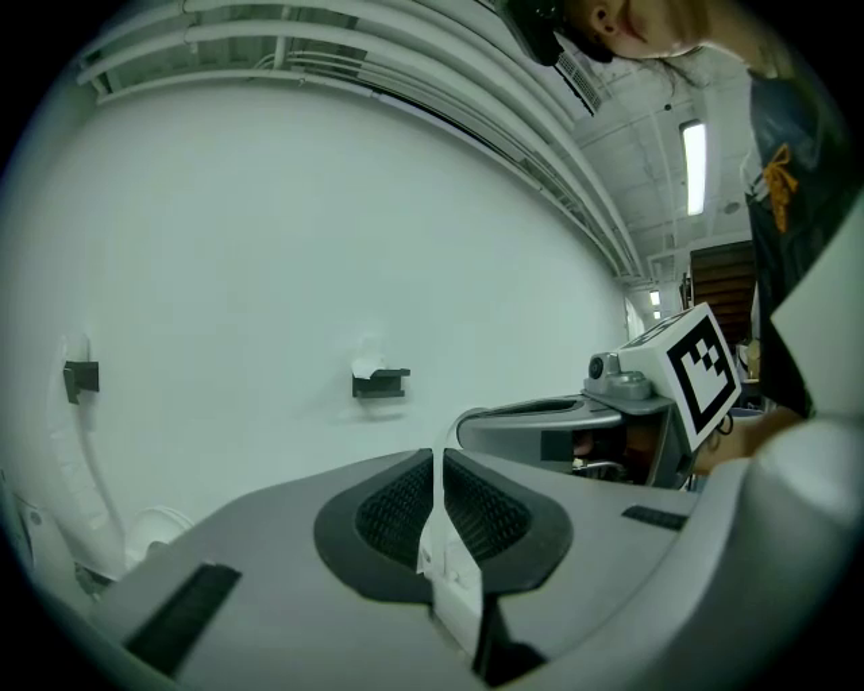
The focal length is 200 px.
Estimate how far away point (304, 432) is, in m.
0.563
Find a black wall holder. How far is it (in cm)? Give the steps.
Pixel: (385, 382)
Edge pixels: (352, 385), (401, 383)
Apparent size = sqrt((401 - 352)**2 + (385 - 383)**2) = 49 px
Real size ~ 17.3 cm
Depth = focal length * real size / apparent size = 200 * 17.3 / 49 = 70.6 cm
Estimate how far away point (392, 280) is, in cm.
76.1
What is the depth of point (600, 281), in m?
2.279
